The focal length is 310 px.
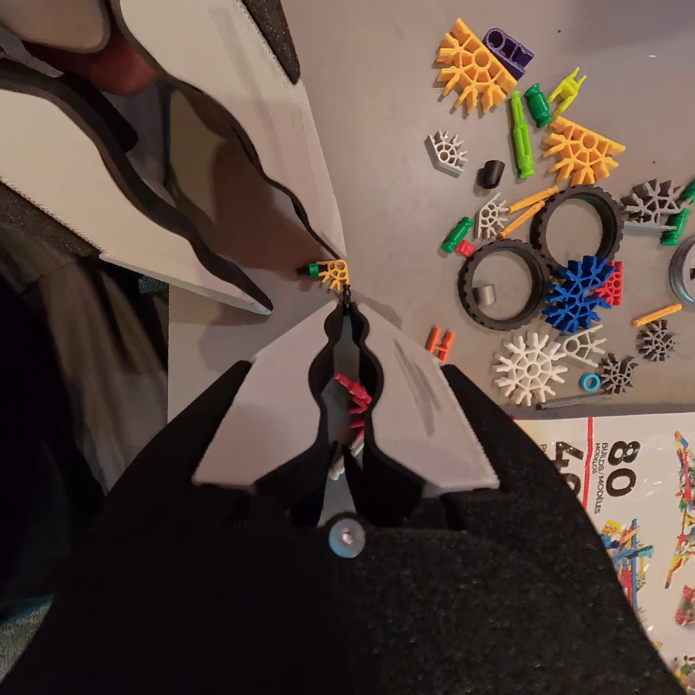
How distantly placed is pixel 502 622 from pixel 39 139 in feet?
0.433

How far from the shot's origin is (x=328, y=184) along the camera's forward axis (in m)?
0.111

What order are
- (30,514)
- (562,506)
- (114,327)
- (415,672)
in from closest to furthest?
(415,672) → (562,506) → (30,514) → (114,327)

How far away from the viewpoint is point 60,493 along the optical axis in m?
0.214

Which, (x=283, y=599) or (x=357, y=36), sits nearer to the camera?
(x=283, y=599)

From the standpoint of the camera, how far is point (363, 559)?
0.051 meters

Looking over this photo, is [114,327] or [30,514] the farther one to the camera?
[114,327]

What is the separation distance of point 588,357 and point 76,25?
0.233 metres

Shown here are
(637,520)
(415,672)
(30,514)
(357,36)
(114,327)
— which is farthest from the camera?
(114,327)

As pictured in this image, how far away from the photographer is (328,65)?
0.442ft

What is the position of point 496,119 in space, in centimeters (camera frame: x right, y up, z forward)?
(7.1, 10.8, 14.4)

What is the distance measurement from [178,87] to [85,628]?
178 mm

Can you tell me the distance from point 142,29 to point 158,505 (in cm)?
10.2

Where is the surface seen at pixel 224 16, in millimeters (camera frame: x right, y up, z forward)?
(-29, 78, 71)

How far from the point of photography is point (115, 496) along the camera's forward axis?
0.063 m

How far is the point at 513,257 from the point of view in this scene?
0.156 metres

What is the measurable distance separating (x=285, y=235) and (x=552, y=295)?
0.131m

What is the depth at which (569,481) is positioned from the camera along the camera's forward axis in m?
0.163

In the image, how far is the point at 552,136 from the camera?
5.58 inches

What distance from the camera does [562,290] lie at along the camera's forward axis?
0.482 ft

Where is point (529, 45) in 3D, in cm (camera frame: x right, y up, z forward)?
(8.4, 14.0, 13.9)

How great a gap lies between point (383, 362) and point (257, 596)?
0.064 meters

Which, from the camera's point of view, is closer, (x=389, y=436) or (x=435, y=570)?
(x=435, y=570)
